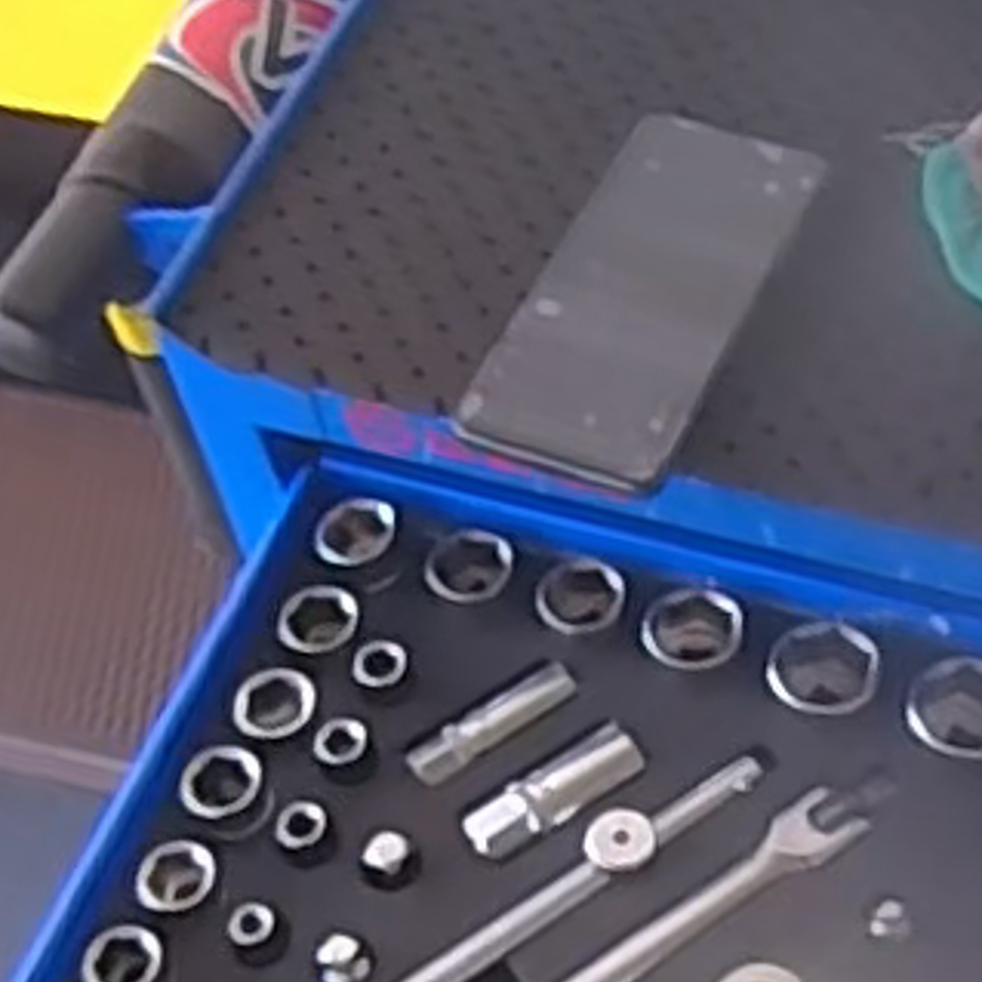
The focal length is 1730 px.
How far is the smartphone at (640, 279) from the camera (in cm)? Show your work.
Edge pixels: (729, 131), (546, 467)
Real size across the line of sight: about 13.3 cm
Size in pixels = sqrt((729 - 546)^2 + (467 - 131)^2) = 383 px
Distance = focal length * real size / size in pixels = 1730 * 13.3 / 383 = 60.1 cm
